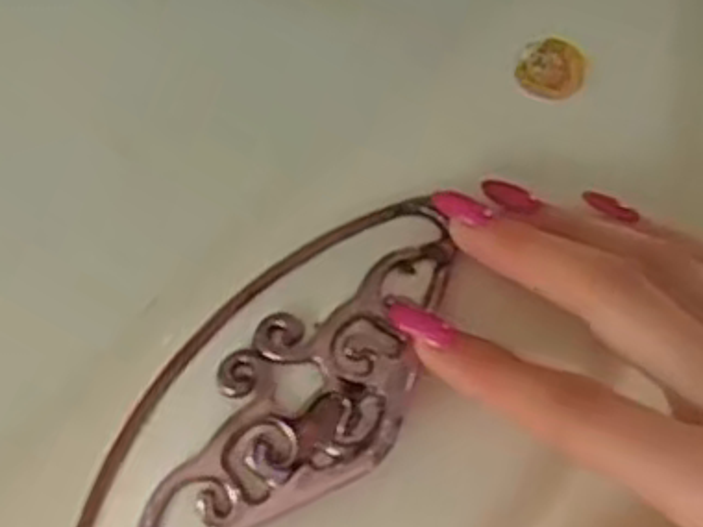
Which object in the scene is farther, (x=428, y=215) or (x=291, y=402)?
(x=428, y=215)

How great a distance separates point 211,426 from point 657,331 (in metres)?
0.103

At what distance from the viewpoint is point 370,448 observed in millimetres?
247

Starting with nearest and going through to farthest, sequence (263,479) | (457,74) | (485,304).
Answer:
(263,479) < (485,304) < (457,74)

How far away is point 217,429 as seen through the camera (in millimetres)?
248

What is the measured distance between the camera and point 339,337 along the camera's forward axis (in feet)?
0.848

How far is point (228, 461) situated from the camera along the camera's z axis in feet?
0.809

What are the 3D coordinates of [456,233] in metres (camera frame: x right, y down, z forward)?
(0.026, -0.007, 0.272)

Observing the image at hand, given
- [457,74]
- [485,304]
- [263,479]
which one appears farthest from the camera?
[457,74]

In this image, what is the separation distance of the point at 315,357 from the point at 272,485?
31mm

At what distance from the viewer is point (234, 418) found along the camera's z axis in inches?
9.80

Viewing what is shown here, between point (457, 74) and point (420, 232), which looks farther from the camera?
point (457, 74)

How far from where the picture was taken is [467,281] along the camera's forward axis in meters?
0.273

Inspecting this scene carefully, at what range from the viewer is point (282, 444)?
24.8 centimetres

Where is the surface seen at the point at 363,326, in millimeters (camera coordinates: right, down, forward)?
(3, 15, 260)

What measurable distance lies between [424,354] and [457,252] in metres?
0.031

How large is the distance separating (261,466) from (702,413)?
3.88 inches

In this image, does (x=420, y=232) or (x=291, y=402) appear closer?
(x=291, y=402)

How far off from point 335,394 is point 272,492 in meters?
0.026

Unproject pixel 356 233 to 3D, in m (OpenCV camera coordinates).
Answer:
(0.001, -0.008, 0.277)

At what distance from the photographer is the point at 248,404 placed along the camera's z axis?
0.819 feet

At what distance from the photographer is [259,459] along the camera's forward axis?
0.810ft
